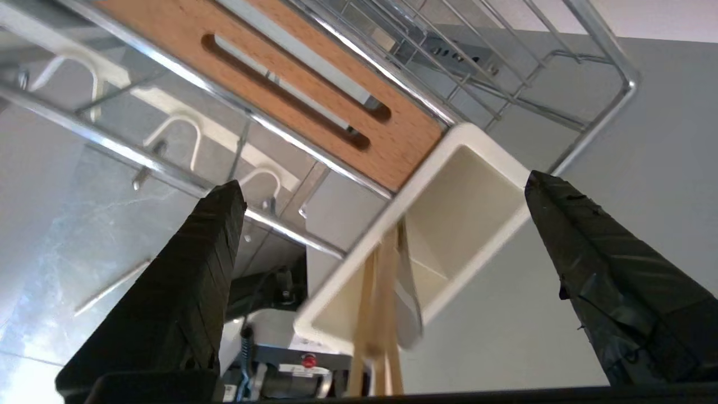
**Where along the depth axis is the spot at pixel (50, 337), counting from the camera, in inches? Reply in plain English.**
The spot at pixel (50, 337) sits 36.8 in from the camera.

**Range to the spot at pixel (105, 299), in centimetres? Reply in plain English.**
The spot at pixel (105, 299) appears at a camera distance of 91.3 cm.

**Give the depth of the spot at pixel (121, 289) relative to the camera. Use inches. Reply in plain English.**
The camera sees the spot at pixel (121, 289) at a depth of 36.1 in.

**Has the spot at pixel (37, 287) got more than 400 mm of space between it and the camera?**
yes

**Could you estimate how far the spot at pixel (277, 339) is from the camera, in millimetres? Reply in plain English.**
The spot at pixel (277, 339) has a depth from the camera of 695 mm.

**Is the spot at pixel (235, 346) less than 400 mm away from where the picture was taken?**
no

